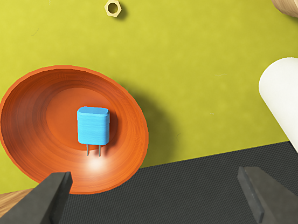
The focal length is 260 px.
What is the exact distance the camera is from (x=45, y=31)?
0.775 feet

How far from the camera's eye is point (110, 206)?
144.7cm

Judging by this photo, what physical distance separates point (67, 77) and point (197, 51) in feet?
0.41

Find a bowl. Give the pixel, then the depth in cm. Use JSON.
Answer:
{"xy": [53, 130], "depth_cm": 27.7}

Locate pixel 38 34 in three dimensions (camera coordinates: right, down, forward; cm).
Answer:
(-10.0, -7.0, 23.8)

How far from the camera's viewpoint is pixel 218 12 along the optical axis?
230mm

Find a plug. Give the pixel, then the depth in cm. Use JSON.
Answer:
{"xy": [93, 127], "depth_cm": 25.3}

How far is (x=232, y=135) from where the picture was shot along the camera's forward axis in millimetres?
285

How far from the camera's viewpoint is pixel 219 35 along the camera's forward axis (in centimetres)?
23.8

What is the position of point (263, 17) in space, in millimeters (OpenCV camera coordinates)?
(101, -84, 231)

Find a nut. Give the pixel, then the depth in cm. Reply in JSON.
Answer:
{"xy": [109, 11], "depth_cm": 22.3}

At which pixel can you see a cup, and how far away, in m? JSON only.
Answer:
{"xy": [297, 105], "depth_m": 0.181}

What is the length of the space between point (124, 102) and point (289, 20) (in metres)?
0.17

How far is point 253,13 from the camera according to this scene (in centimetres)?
23.0

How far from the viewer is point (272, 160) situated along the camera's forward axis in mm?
1309

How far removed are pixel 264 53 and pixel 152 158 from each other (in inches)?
6.29

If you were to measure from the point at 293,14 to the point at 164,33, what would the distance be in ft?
0.35

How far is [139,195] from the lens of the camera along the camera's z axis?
1412 millimetres
